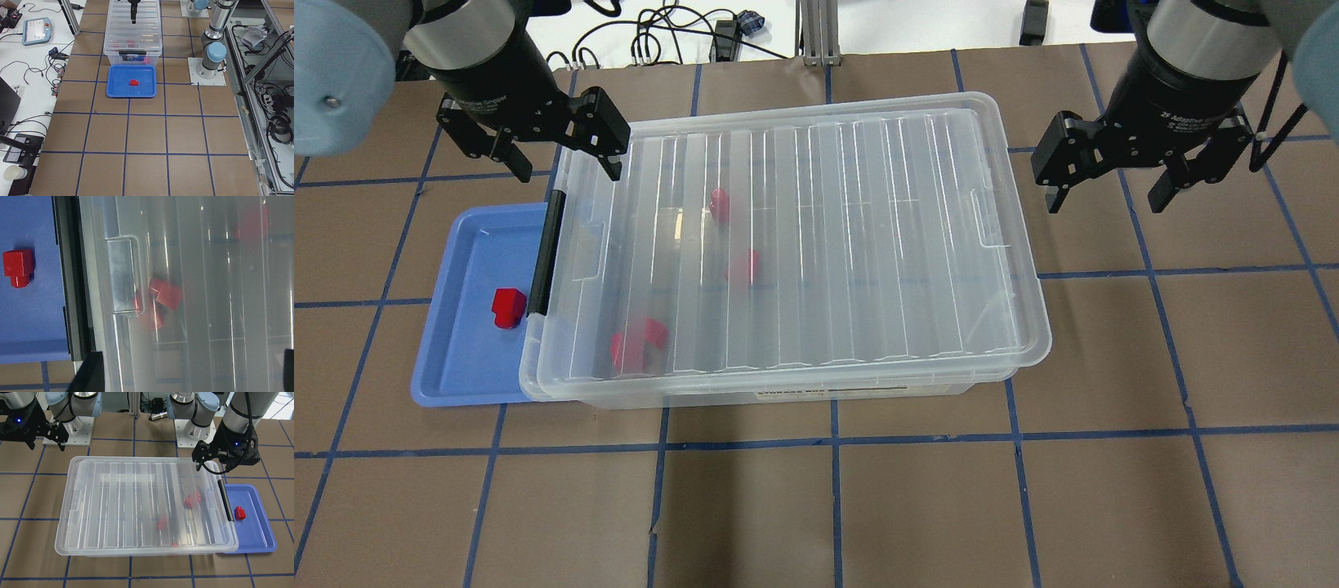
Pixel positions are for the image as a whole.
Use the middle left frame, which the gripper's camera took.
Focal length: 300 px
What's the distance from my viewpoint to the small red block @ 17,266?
Roughly 17.5 inches
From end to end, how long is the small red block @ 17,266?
Roughly 2.3 inches
